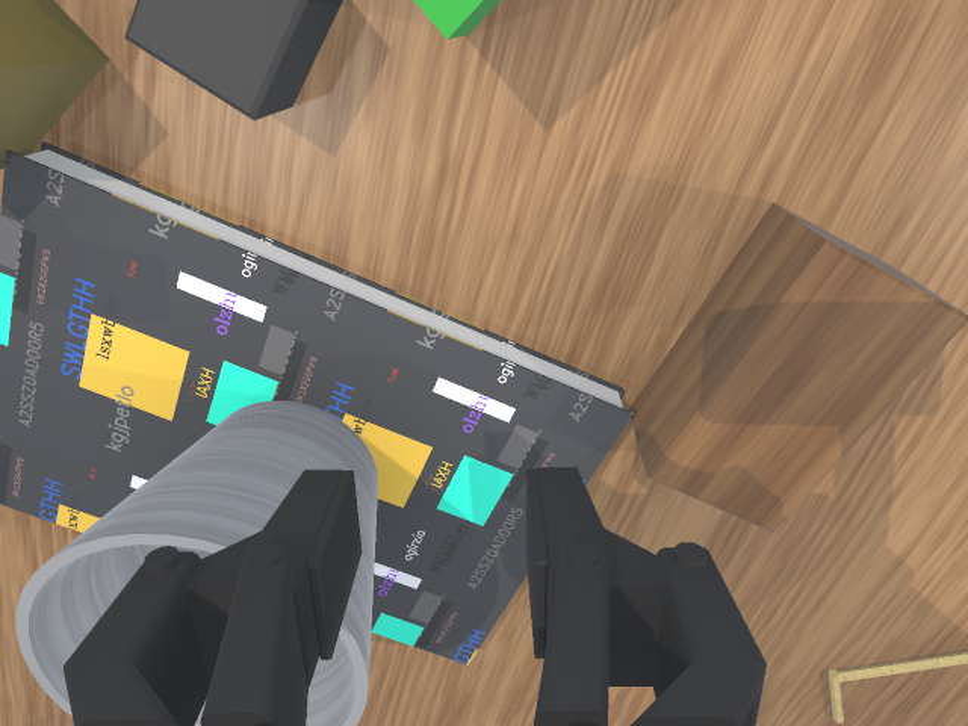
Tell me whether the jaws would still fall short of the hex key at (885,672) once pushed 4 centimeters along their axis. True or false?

true

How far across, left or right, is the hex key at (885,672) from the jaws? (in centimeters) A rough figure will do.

17 centimeters right, roughly.

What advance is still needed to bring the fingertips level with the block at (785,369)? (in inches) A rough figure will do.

Around 2 inches forward.

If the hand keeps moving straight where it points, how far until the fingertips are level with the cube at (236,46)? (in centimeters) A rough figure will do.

Something like 6 centimeters.

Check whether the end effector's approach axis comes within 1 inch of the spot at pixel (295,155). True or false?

false

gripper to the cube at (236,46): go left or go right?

Left for the cube at (236,46).

